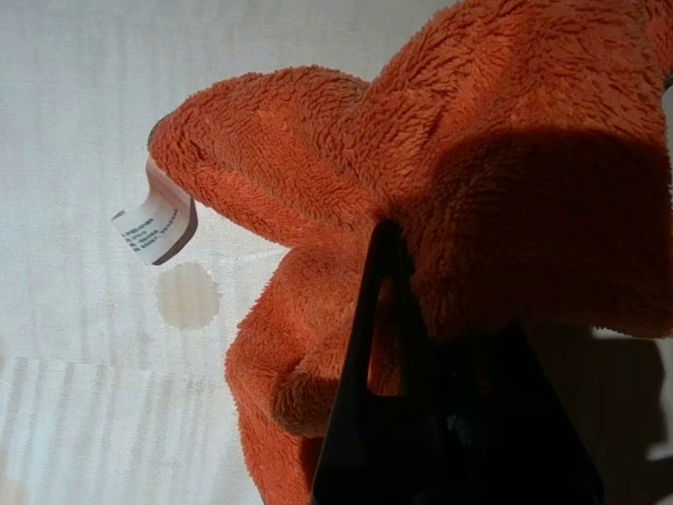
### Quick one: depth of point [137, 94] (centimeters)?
20.7 centimeters

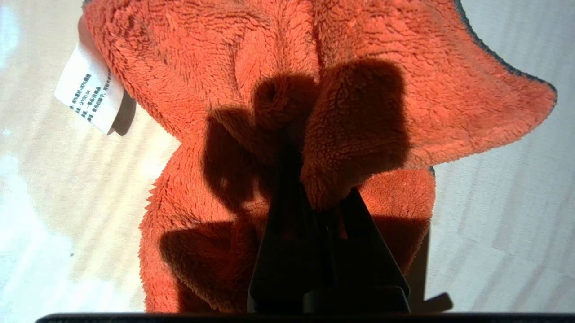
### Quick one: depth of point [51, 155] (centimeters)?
13.5 centimeters

